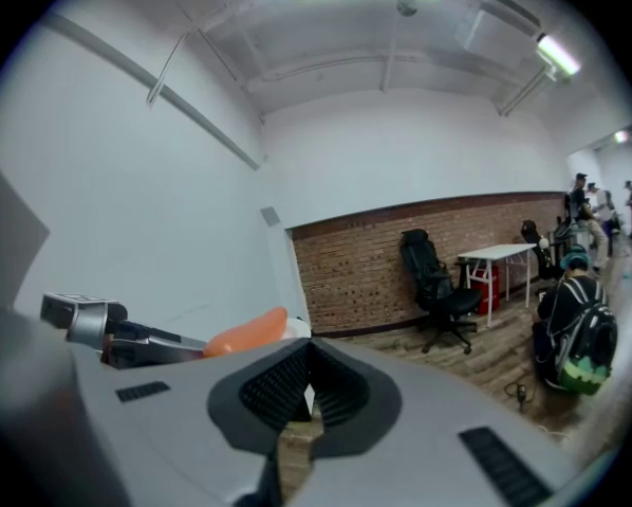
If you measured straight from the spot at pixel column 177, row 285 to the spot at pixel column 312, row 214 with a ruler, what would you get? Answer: approx. 1.41 m
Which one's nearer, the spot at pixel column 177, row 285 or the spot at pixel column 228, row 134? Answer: the spot at pixel column 177, row 285
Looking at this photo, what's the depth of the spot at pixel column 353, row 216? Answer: approx. 1.80 m
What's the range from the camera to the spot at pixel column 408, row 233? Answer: approx. 1.57 m
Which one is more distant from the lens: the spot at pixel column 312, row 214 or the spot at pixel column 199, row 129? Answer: the spot at pixel column 312, row 214
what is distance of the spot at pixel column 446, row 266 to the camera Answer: approx. 1.49 m
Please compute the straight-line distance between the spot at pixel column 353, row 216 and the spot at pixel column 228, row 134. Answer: approx. 1.48 m
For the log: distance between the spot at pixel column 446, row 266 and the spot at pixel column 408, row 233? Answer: approx. 0.59 m
